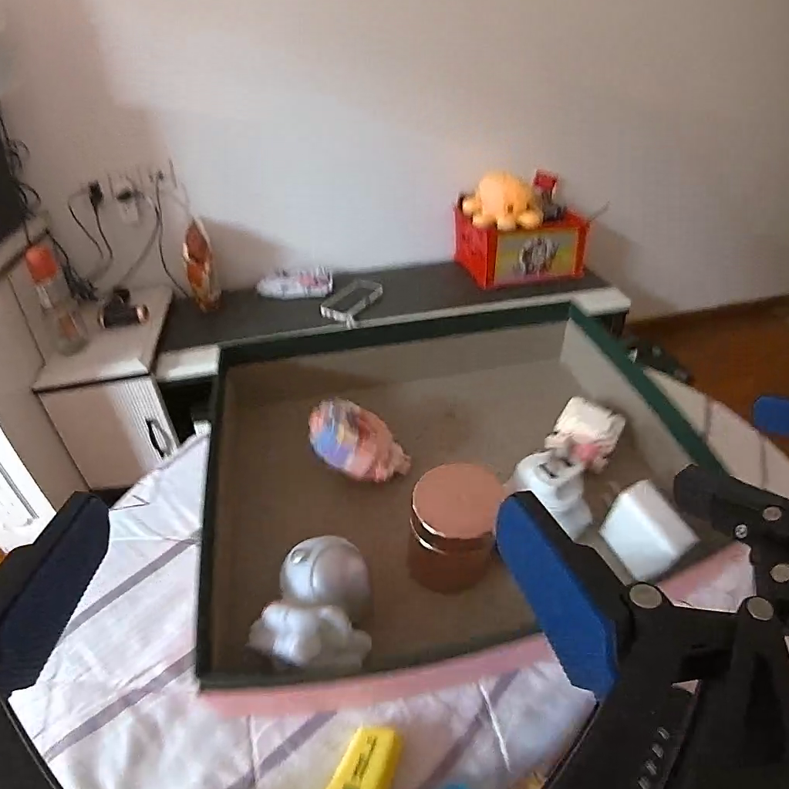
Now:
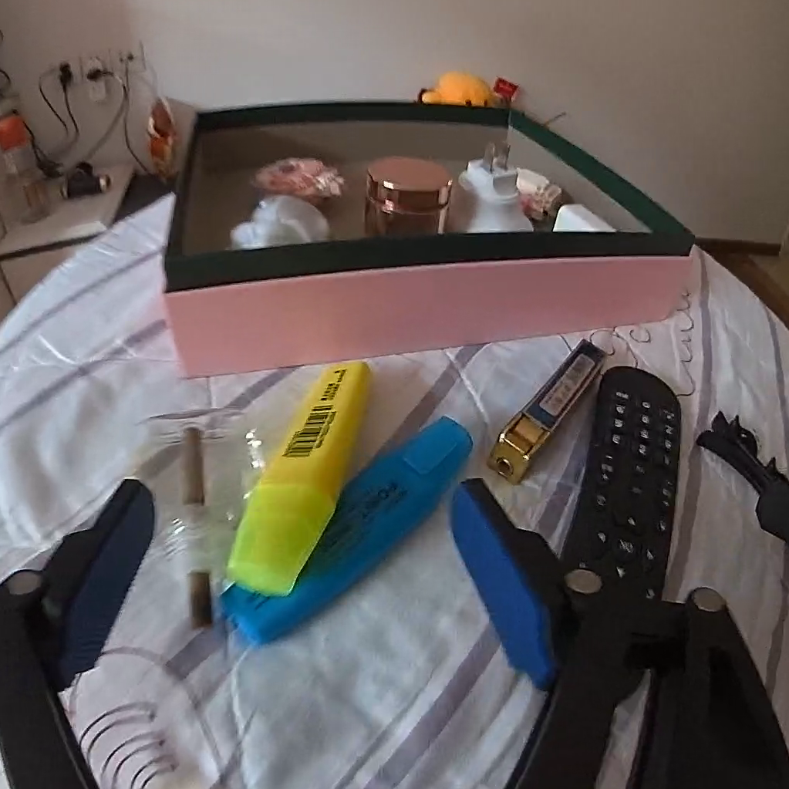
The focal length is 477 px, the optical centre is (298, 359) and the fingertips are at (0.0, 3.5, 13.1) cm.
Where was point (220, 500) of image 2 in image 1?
out of view
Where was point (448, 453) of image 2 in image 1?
out of view
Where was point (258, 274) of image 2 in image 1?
[292, 680]
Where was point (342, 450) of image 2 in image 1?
out of view
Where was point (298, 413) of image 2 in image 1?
[330, 781]
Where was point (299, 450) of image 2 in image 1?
out of view
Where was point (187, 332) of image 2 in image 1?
[223, 705]
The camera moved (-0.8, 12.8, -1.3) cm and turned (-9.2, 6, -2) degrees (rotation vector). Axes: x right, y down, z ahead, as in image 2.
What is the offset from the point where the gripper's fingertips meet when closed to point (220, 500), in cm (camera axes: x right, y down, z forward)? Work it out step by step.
Same point in image 1: out of view, so can't triangulate
Estimated depth ≈ 15.2 cm
Right of the camera ≈ -2.6 cm
Down from the camera ≈ 4.7 cm
Offset = (right, down, depth) - fingertips = (-2.6, 4.7, 15.2) - (0.0, 3.5, 13.1) = (-2.6, 1.2, 2.1) cm
Between the fingers? no
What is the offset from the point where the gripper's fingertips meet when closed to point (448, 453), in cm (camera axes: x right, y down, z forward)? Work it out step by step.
Same point in image 1: out of view, so can't triangulate
Estimated depth ≈ 15.5 cm
Right of the camera ≈ 5.1 cm
Down from the camera ≈ 3.2 cm
Offset = (right, down, depth) - fingertips = (5.1, 3.2, 15.5) - (0.0, 3.5, 13.1) = (5.1, -0.3, 2.4) cm
Between the fingers? no
